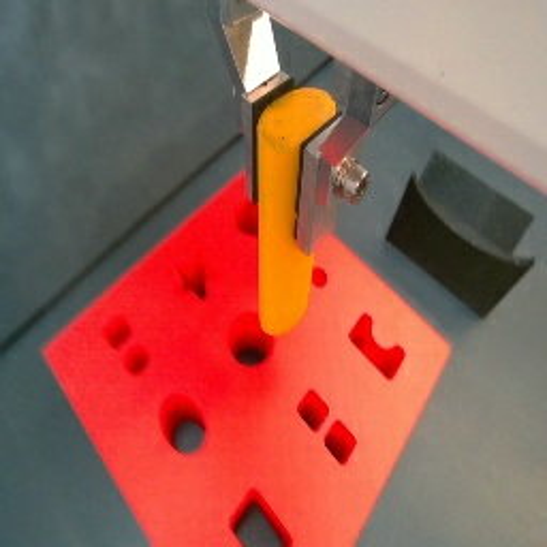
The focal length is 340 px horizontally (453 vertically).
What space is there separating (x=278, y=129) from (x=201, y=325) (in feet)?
0.572

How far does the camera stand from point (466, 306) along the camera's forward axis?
0.351m

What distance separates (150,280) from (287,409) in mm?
139

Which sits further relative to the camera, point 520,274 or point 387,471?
point 520,274

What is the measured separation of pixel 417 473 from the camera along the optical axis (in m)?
0.277

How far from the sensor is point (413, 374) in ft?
0.856

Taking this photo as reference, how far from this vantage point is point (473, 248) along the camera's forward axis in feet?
1.035

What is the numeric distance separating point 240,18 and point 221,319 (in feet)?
0.615

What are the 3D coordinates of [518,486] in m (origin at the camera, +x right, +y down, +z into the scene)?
(0.210, 0.132, 0.277)

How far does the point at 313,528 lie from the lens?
0.212 m

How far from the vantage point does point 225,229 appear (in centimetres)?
31.2

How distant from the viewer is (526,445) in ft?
0.957

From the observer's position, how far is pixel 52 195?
316 mm

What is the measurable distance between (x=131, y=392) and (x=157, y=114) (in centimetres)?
23.8

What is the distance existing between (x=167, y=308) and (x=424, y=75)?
0.799 ft

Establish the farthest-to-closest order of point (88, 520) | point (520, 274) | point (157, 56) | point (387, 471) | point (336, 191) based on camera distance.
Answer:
point (157, 56) > point (520, 274) > point (88, 520) > point (387, 471) > point (336, 191)

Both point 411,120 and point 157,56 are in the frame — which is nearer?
point 157,56

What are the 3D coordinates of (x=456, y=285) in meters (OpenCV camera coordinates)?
(0.199, 0.007, 0.349)

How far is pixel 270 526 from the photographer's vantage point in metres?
0.252

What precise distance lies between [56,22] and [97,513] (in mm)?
327

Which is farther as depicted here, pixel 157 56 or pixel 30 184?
pixel 157 56

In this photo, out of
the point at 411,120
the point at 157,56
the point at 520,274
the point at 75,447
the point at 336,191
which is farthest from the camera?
the point at 411,120

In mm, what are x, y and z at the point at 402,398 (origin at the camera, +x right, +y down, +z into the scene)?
(103, 70, 252)
